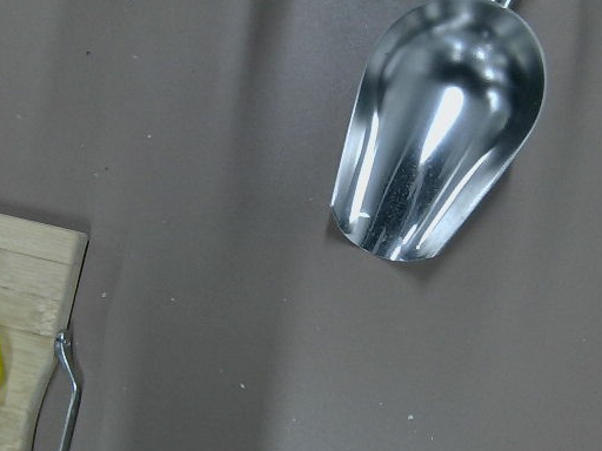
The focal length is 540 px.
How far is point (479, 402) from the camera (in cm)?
32.0
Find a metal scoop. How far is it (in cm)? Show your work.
Location: (452, 89)
Edges: (359, 92), (525, 138)
Size in pixels = sqrt((525 - 359)**2 + (138 - 92)**2) = 172 px
Real size ~ 9.4 cm
Depth = focal length * real size / size in pixels = 540 * 9.4 / 172 = 29.5 cm
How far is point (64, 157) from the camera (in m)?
0.338
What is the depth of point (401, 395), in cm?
32.2
